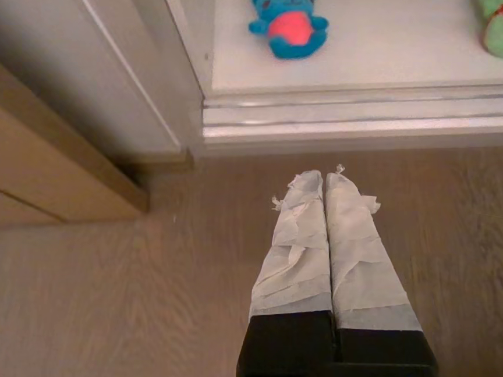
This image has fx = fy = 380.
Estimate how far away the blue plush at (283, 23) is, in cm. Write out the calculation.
Actual span ≈ 15.1 cm
Opposite edges: (250, 23), (328, 23)
Span in the image = 328 − 250 = 78 px
Depth = focal length × actual span / span in the image = 380 × 15.1 / 78 = 73.6 cm
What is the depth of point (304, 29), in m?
0.700
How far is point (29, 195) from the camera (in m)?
0.587
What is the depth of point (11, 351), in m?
0.675
